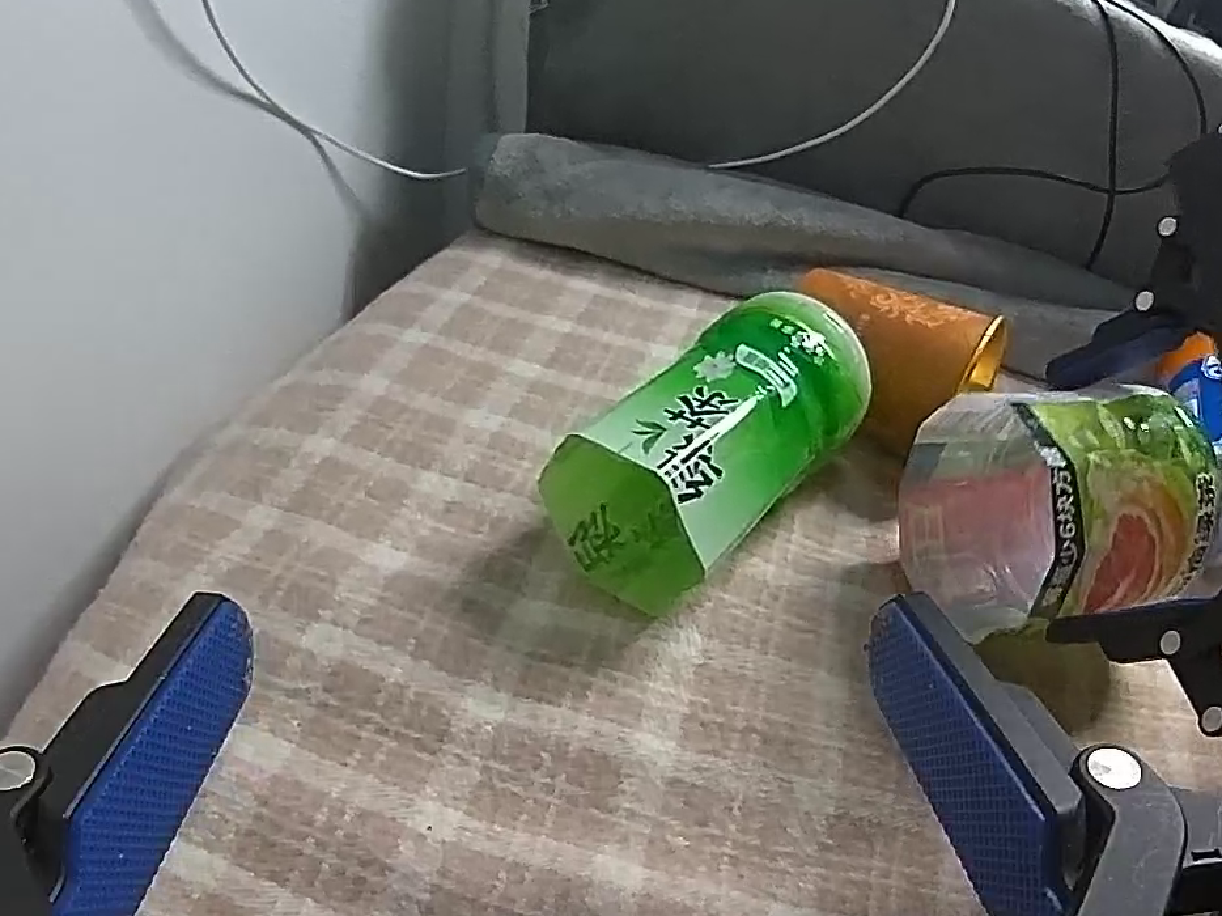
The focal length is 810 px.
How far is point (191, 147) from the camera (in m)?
0.286
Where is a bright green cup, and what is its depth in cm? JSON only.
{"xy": [708, 462], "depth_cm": 22.4}
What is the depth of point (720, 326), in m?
0.279
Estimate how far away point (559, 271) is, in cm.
40.8
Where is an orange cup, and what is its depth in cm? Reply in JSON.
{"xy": [904, 357], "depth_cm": 28.5}
